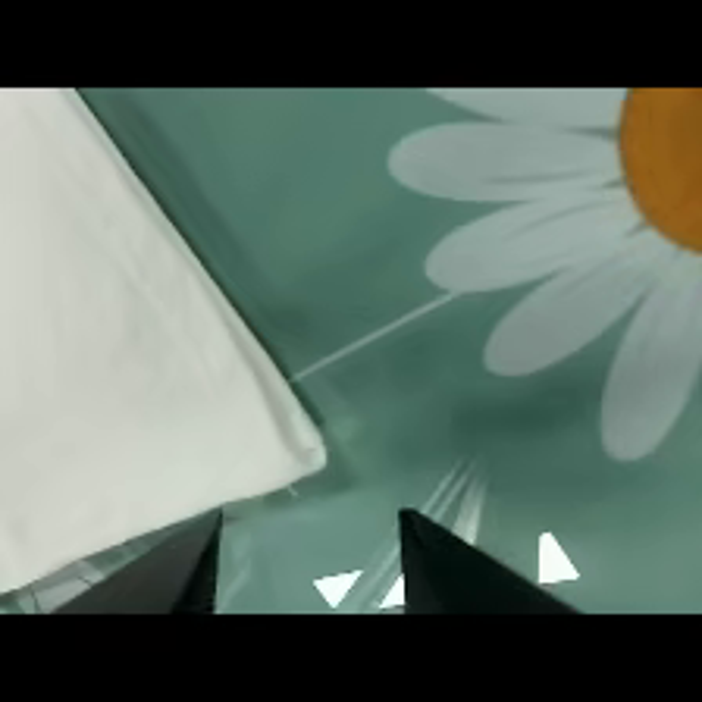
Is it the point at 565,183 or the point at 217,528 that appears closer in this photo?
the point at 565,183

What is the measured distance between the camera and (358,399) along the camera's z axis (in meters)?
0.185

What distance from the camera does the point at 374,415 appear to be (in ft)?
0.607

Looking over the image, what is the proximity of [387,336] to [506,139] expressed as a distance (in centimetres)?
5.3

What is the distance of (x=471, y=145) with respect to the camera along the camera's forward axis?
138mm

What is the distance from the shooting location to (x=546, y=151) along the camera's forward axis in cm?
13.1

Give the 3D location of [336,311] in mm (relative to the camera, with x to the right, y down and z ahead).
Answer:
(8, -19, 175)

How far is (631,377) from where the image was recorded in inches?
5.66

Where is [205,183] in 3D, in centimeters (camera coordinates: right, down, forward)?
(-2.5, -5.1, 17.7)

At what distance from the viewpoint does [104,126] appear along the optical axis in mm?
186

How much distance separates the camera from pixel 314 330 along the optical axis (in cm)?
18.2

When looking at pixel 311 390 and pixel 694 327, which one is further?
pixel 311 390

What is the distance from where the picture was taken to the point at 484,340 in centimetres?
15.8

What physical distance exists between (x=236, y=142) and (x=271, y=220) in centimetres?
1.9

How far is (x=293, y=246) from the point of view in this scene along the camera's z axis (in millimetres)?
174

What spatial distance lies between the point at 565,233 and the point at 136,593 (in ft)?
0.350

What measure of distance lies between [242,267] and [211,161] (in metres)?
0.027

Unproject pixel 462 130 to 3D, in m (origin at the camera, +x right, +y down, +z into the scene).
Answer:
(0.030, -0.050, 0.137)
